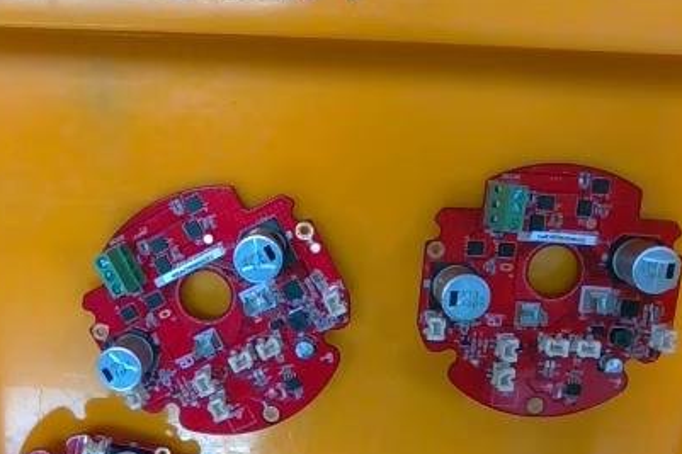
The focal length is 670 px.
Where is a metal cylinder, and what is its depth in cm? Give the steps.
Position in the image: (652, 267)
Opposite edges: (636, 287), (657, 244)
Span in pixels = √((657 − 636)² + (287 − 244)²) = 48 px
Physical span ≈ 1.5 cm
Distance = focal length × physical span ÷ span in pixels = 670 × 1.5 ÷ 48 = 20.9 cm
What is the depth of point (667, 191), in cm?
22.8
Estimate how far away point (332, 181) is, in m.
0.230
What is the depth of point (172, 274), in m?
0.237
